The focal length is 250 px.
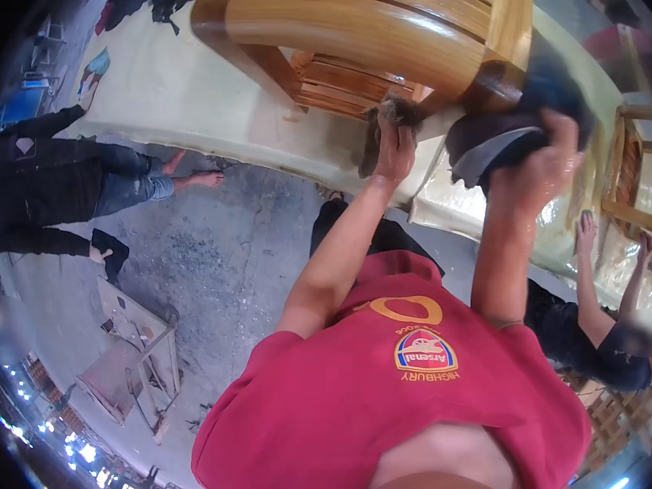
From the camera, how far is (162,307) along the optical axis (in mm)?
1785

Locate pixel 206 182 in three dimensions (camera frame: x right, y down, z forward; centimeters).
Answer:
(-74.0, -38.1, 139.6)

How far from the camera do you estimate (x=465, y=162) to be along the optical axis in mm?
191

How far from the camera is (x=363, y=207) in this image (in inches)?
15.08

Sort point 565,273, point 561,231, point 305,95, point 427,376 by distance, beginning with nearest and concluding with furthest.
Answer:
point 427,376, point 305,95, point 561,231, point 565,273

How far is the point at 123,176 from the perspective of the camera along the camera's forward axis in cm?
78.8

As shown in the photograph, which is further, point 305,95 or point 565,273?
point 565,273

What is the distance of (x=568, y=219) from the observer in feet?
1.725

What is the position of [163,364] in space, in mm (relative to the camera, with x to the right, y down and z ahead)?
(-1527, 1092, 1765)

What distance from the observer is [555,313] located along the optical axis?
25.10 inches

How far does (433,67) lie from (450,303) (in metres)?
0.302

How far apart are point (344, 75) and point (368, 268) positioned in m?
0.400

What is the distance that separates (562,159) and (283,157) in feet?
1.985

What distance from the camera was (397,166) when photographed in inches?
14.94

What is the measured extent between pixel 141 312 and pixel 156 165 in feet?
4.264

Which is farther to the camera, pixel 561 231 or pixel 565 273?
pixel 565 273

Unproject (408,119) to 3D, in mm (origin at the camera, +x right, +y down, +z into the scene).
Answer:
(124, -193, 338)

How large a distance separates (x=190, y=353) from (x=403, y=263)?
2.319 m

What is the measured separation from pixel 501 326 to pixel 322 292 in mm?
255

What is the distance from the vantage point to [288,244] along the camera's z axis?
1.524 m

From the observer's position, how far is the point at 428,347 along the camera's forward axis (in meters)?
0.216

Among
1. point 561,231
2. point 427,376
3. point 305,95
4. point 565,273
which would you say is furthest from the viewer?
point 565,273
